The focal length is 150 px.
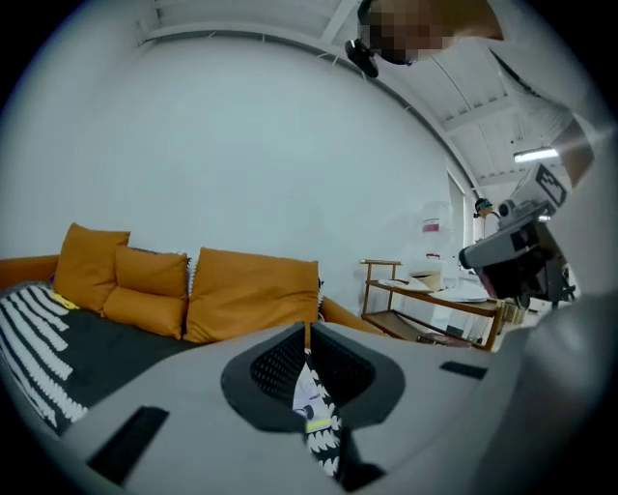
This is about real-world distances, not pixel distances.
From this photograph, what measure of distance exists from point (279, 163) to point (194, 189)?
47.1 centimetres

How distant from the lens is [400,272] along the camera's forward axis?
110.2 cm

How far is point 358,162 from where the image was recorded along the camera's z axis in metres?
0.918

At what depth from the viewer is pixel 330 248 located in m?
0.867

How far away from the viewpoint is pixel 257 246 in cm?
71.5

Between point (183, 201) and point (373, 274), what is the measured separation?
1.218 metres

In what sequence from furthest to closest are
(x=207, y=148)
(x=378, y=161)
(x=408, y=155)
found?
(x=408, y=155), (x=378, y=161), (x=207, y=148)

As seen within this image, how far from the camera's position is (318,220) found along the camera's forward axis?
2.723 feet

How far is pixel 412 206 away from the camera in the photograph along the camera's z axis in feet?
3.753

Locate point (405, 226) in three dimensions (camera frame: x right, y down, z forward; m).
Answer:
(0.829, -0.203, 1.102)

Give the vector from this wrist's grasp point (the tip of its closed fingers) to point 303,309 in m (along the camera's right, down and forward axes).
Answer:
(-0.027, 0.185, 0.445)

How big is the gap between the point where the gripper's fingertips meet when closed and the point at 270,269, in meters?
0.491

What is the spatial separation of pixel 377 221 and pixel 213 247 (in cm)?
104.0

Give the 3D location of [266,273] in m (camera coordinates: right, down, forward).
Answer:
(-0.165, 0.091, 0.559)

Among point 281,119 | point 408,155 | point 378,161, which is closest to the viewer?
point 281,119

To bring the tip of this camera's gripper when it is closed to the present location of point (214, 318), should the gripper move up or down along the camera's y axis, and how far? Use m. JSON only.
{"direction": "down", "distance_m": 0.187}

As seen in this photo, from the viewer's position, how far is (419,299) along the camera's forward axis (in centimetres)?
51.2

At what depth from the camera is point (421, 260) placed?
3.285ft

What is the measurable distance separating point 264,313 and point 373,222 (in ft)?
2.938

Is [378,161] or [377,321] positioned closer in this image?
[377,321]

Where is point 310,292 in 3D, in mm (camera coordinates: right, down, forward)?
(8, 183, 612)

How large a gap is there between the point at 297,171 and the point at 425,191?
1394mm

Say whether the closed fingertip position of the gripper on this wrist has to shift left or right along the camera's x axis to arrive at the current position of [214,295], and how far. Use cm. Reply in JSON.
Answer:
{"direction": "left", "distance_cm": 35.1}

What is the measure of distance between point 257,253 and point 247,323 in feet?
1.159

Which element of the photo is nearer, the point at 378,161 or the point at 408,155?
the point at 378,161

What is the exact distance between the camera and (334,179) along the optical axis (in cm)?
85.6

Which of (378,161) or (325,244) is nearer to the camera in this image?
(325,244)
